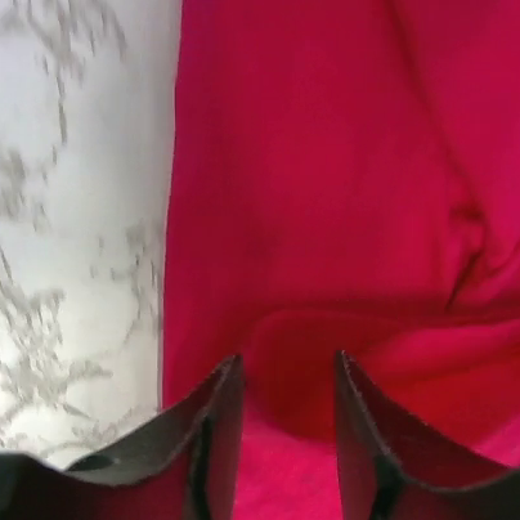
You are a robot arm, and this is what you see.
Should the gripper head left in the camera's view if it wants to get sideways closer to the marble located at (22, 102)?
Yes.
Mirror this picture across its vertical midline: is the marble now left or right of centre?
Right.
